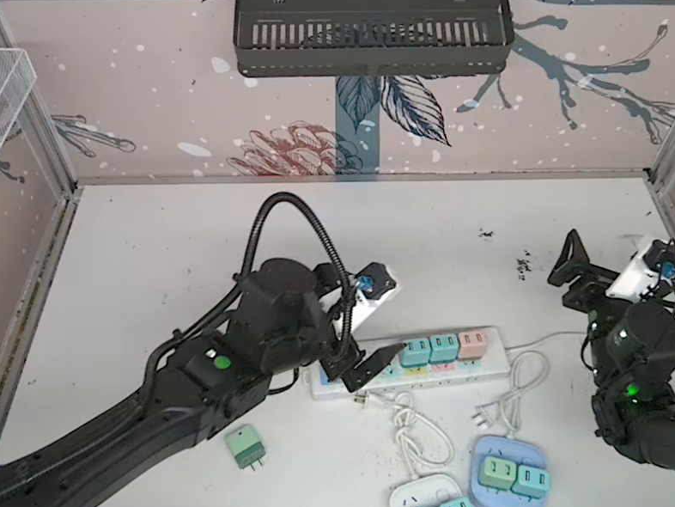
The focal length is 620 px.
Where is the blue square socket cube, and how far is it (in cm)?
(486, 503), 82.0 cm
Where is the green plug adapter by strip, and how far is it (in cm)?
(495, 472), 79.7 cm
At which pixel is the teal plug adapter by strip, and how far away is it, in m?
(533, 482), 0.787 m
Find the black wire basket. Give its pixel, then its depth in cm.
(282, 31), 95.6 cm
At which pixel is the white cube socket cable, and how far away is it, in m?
(418, 435), 0.897 m
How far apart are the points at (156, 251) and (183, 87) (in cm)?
30.3
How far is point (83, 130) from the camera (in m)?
1.188
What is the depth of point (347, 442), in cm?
89.7
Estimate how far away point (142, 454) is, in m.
0.620
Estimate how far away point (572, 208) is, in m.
1.194
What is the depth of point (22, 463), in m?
0.454
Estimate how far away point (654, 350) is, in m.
0.645
